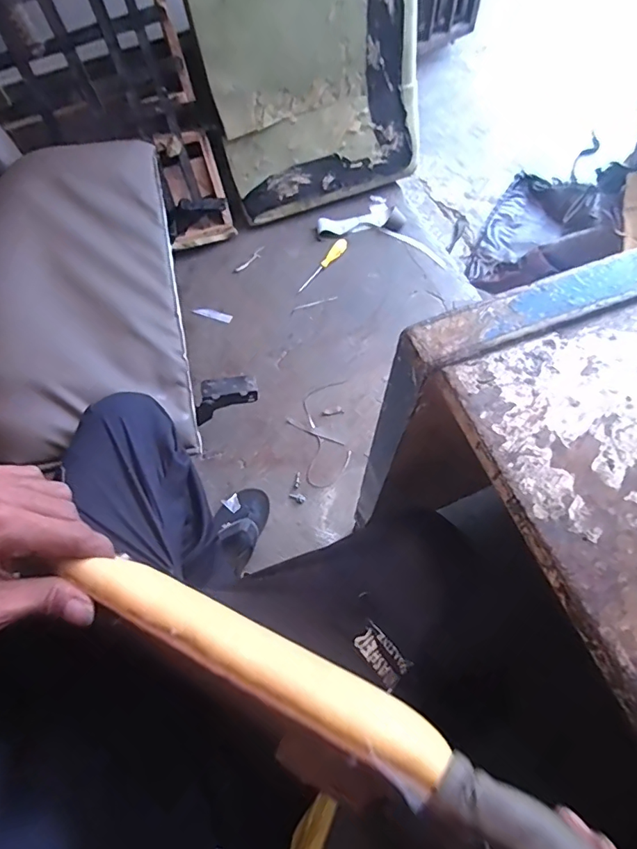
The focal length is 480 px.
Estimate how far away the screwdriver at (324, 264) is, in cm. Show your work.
Opposite edges: (346, 240), (299, 293)
Physical span across the line of sight ≈ 20.8 cm
Apparent span = √((346 − 299)² + (293 − 240)²) = 71 px
Depth = focal length × physical span ÷ apparent span = 480 × 20.8 ÷ 71 = 140.6 cm
